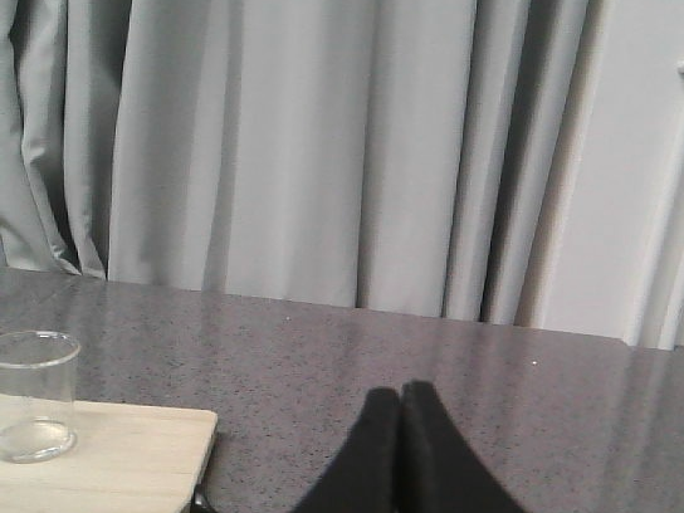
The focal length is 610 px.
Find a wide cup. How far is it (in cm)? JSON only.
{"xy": [38, 360], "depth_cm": 35.2}
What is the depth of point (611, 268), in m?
0.796
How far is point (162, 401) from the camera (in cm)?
47.8
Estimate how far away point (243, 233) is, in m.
0.766
